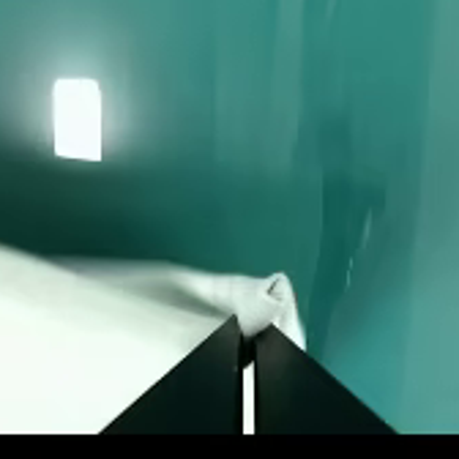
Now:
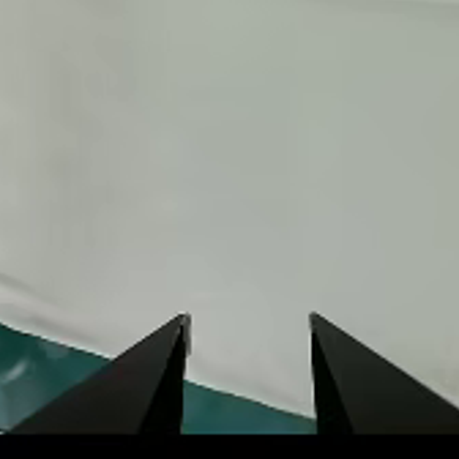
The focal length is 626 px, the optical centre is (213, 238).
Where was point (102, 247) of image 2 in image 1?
out of view
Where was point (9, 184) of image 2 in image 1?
out of view
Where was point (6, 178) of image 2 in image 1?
out of view
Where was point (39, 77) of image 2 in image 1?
out of view
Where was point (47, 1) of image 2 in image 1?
out of view
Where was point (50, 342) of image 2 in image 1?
out of view
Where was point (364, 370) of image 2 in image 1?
on the gripper
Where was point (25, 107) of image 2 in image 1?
out of view
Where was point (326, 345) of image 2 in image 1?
on the gripper
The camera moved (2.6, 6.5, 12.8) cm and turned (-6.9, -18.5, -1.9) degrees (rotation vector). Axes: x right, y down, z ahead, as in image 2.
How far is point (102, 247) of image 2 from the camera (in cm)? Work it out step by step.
Match in image 1: out of view, so can't triangulate
Depth by eye ≈ 38.2 cm
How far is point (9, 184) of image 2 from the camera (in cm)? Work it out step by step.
Match in image 1: out of view, so can't triangulate
Depth by eye ≈ 40.1 cm
